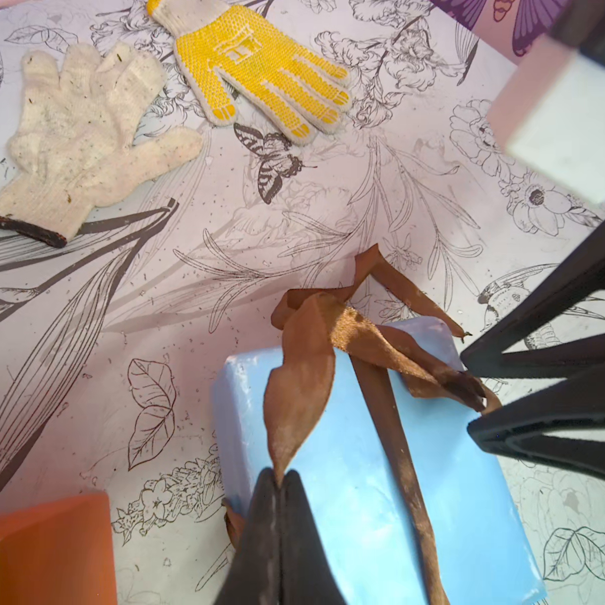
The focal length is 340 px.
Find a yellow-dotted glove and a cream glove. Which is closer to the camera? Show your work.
Yellow-dotted glove: at (232, 47), depth ≈ 36.6 cm
Cream glove: at (83, 167), depth ≈ 28.0 cm
Depths: 28.0 < 36.6
Answer: cream glove
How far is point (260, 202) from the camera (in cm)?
30.6
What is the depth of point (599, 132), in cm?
6.8
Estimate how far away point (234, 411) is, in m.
0.165
